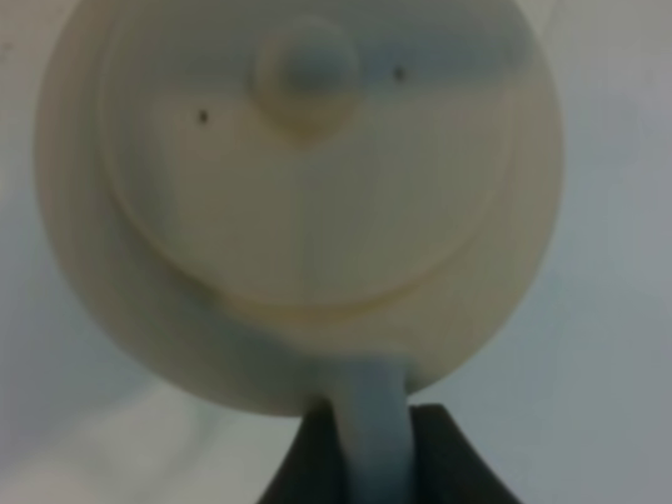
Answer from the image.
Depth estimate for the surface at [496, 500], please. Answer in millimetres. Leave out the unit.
87
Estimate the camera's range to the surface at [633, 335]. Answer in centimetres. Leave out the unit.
30.8
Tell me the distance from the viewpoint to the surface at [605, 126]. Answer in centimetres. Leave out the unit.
29.6
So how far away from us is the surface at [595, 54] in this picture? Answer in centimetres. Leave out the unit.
29.3
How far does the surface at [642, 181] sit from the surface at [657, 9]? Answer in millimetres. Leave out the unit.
66
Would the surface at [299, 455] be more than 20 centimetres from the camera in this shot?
No
